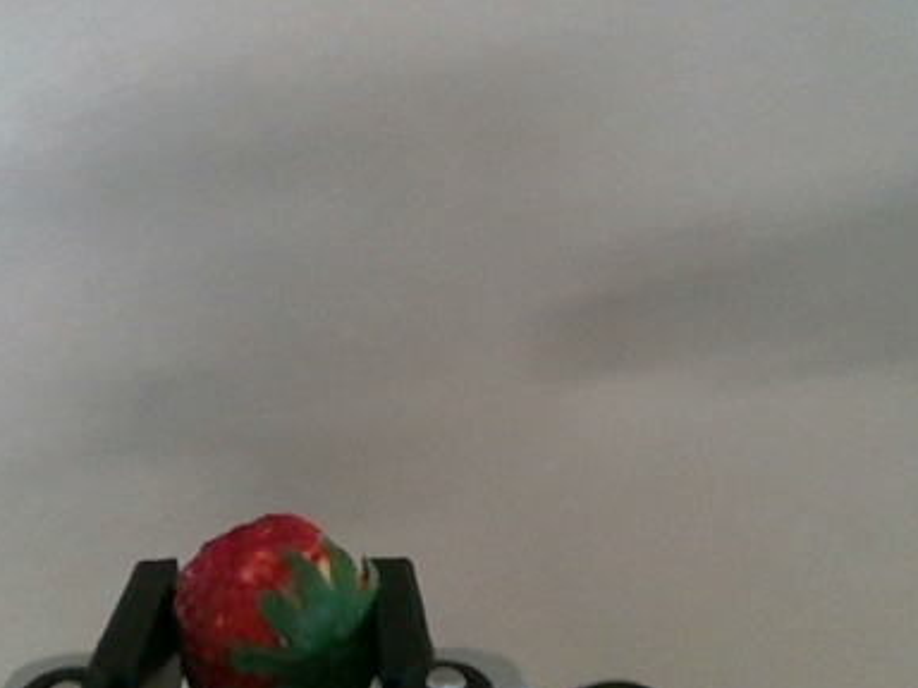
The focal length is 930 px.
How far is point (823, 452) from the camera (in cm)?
23.7
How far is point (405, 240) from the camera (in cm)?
24.6
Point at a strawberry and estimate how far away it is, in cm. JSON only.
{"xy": [273, 605], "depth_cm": 13.5}
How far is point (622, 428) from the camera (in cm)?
24.8
